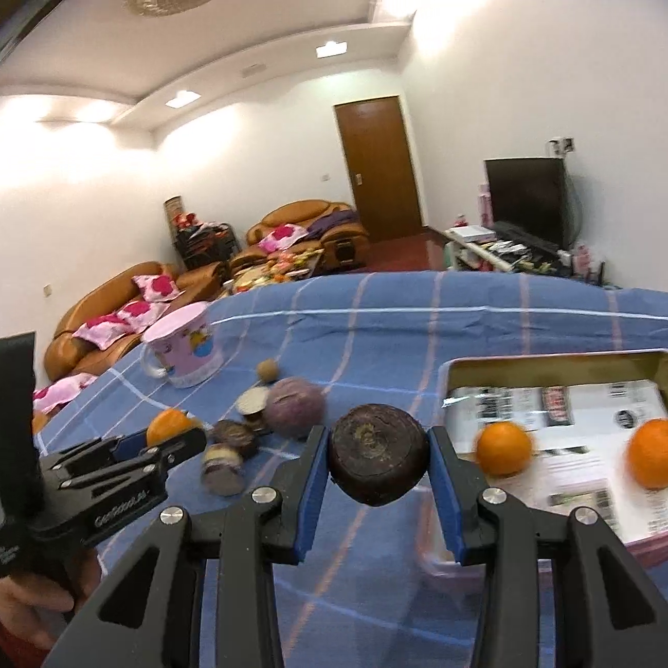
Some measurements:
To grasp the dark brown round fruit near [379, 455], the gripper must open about 3.7 centimeters.
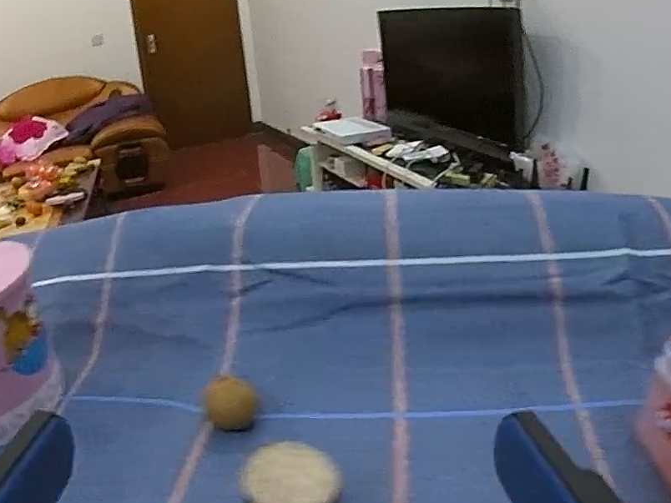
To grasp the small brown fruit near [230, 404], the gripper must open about 2.6 centimeters.
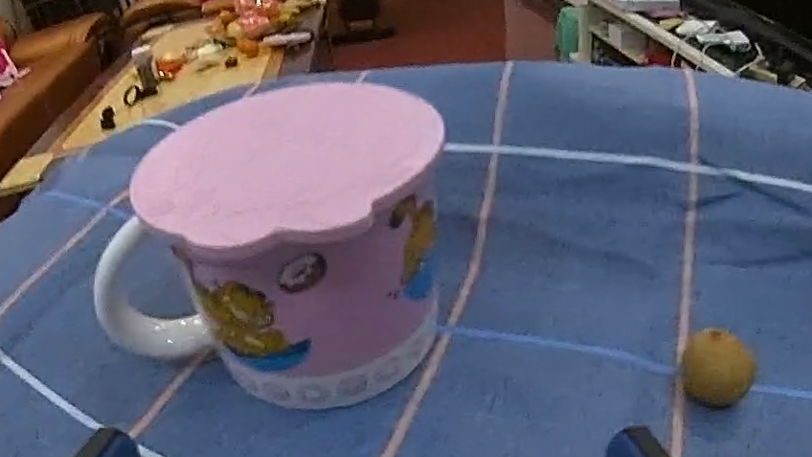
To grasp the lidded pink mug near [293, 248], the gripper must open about 8.1 centimeters.
